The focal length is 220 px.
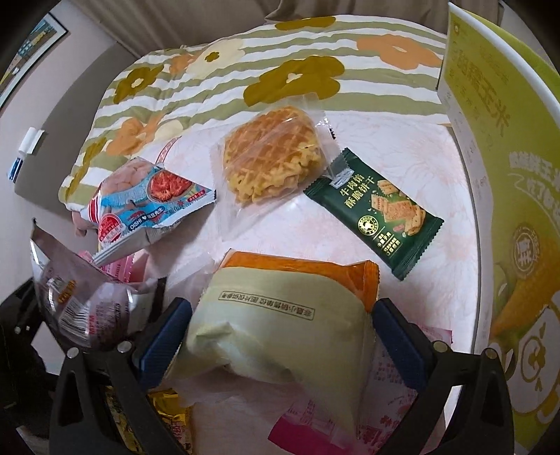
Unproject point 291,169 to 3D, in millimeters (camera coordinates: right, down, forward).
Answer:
(8, -47, 140)

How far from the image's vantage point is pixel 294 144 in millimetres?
141

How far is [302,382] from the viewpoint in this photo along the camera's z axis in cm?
7.6

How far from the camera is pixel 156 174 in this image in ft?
0.52

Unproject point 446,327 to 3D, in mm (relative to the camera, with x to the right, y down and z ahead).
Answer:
(112, 59, 102)

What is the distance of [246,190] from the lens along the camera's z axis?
15.6 cm

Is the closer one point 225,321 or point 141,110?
point 225,321

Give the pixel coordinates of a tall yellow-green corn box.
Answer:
(508, 158)

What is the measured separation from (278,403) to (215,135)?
258 millimetres

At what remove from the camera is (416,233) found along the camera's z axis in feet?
0.40

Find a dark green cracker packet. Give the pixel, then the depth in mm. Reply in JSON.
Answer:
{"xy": [378, 214], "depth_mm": 131}

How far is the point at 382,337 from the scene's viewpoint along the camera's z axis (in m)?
0.09

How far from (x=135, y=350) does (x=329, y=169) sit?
16.0 centimetres

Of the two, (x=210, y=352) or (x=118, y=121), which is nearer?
(x=210, y=352)

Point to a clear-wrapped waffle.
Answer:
[273,158]

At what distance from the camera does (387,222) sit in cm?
12.8

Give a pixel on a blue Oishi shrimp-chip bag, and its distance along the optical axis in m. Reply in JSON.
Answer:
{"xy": [151, 203], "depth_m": 0.147}

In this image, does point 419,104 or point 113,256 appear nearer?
point 113,256

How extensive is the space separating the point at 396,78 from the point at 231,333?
2.012ft

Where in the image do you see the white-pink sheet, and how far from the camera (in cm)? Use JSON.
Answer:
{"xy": [403, 147], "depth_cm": 14.2}

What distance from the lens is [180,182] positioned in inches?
6.53

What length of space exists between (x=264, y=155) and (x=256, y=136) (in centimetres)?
2.2
